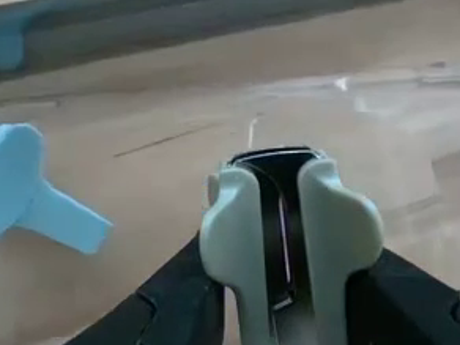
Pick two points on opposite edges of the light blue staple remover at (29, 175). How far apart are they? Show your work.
Real size ≈ 3.0 cm
Opposite edges: (27, 228), (31, 124)
Size in pixels = sqrt((31 - 27)^2 + (228 - 124)^2) = 104 px
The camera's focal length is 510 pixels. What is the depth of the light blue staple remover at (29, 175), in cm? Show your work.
Depth = focal length * real size / size in pixels = 510 * 3.0 / 104 = 14.7 cm
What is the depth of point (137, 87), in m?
0.195
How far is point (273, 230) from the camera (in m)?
0.090
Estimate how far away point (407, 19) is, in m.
0.218
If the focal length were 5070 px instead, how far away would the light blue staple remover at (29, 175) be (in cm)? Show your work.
Depth = focal length * real size / size in pixels = 5070 * 3.0 / 104 = 146.2 cm
